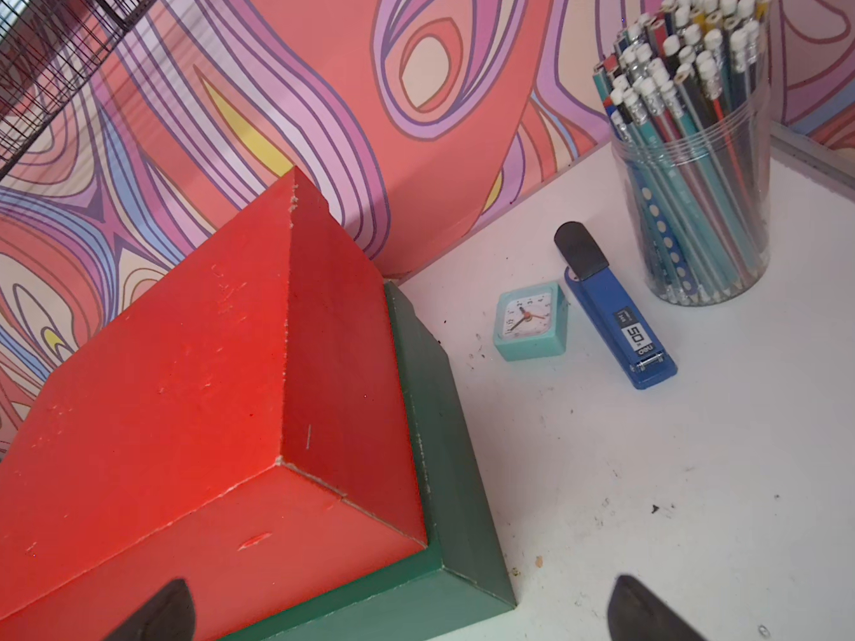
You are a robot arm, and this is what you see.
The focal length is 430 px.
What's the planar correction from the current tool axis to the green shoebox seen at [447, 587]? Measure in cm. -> It's 2.4cm to the right and 13.9cm down in the gripper's frame.
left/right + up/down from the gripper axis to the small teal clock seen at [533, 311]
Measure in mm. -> Move 122mm to the right and 61mm down.
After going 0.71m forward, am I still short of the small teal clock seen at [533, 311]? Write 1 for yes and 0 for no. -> 0
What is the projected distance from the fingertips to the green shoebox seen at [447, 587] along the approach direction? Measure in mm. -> Looks like 108mm.
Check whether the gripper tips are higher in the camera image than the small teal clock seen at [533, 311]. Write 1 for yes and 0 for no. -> 0.
